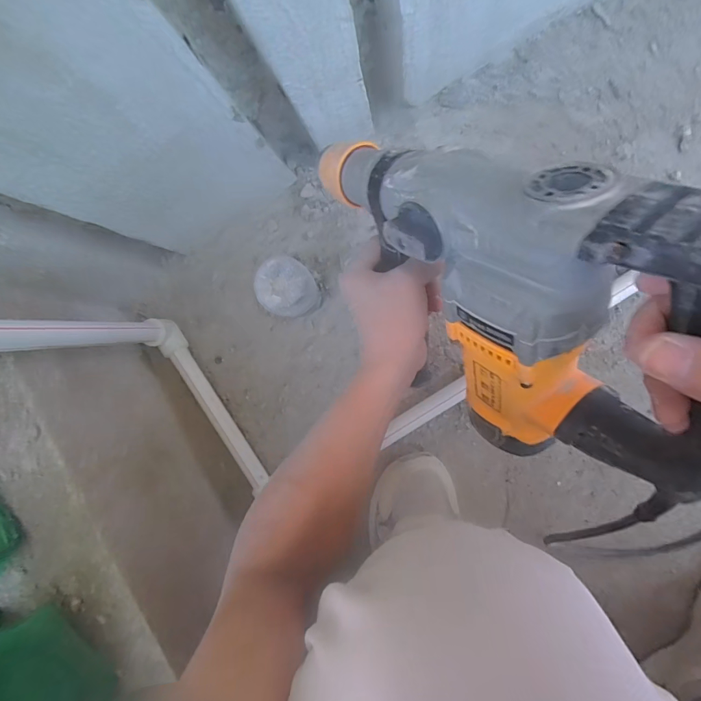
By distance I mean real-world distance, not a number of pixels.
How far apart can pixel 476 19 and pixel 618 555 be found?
634 millimetres

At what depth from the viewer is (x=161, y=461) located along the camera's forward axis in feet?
1.565

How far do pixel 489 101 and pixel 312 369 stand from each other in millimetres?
403

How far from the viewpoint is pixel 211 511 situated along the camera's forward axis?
0.509m

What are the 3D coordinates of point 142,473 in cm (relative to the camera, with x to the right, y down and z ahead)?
(-22.9, 13.5, 44.0)

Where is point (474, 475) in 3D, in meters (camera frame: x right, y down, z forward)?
(0.165, 0.167, 0.534)

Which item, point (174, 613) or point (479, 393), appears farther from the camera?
point (174, 613)

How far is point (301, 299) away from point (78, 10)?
27.3 cm

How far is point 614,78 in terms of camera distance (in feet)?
1.543

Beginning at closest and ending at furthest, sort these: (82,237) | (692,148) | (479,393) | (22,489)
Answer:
(479,393) → (22,489) → (82,237) → (692,148)

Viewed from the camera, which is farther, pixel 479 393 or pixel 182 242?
pixel 182 242

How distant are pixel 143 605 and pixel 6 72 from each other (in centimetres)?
41.2

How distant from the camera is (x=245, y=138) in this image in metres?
0.382

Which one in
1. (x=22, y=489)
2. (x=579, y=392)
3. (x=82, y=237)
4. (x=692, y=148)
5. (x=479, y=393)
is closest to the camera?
(x=579, y=392)

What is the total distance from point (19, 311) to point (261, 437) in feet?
0.989

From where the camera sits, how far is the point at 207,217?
0.492m

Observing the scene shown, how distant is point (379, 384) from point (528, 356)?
12.0cm

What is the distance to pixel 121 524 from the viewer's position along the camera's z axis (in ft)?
1.246

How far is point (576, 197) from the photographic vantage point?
193 millimetres

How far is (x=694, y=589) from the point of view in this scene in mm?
496

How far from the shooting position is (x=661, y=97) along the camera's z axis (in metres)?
0.467

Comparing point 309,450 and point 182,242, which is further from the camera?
point 182,242

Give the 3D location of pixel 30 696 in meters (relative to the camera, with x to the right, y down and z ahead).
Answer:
(-0.257, 0.277, 0.321)
